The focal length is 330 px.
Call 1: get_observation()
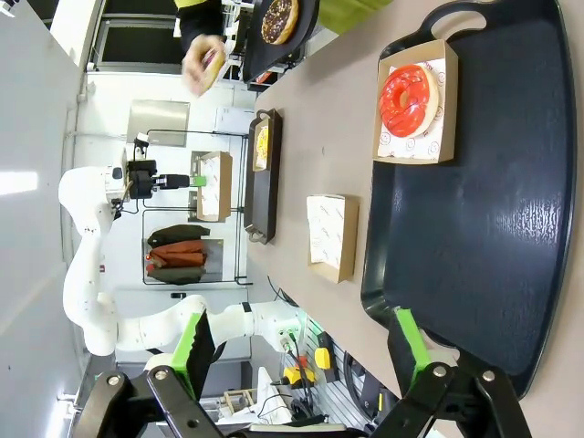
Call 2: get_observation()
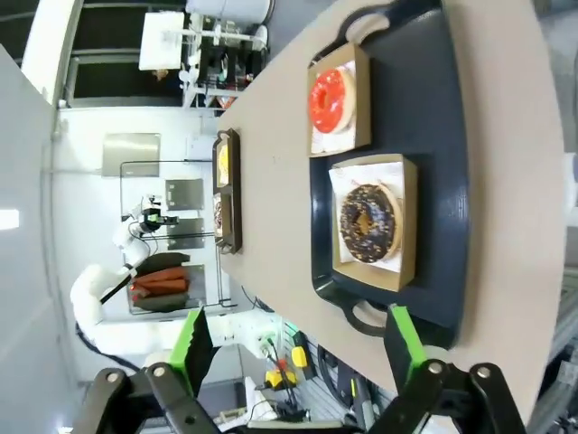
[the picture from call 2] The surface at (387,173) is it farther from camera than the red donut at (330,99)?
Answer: no
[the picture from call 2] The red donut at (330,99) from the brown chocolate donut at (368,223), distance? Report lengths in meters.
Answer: 0.185
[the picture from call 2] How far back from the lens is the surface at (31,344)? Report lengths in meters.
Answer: 2.549
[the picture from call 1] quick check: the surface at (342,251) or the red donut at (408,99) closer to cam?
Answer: red donut at (408,99)
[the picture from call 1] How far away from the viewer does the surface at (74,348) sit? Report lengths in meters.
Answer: 3.664
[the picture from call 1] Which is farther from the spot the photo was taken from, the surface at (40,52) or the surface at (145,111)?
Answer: surface at (145,111)
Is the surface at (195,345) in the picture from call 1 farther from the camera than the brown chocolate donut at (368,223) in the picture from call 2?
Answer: no
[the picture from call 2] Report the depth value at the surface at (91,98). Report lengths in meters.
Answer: 4.152
